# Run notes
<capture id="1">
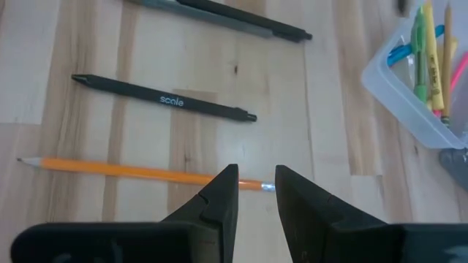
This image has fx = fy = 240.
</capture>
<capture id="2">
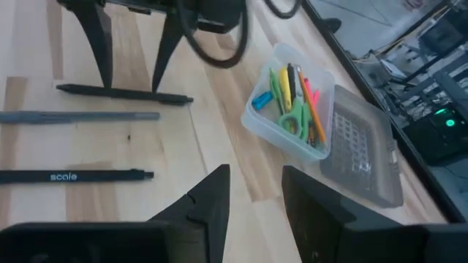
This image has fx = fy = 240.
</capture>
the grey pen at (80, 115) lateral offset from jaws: left: 16.7 centimetres
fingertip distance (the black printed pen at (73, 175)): 17.7 centimetres
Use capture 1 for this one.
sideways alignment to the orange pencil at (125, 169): left: 9.0 centimetres
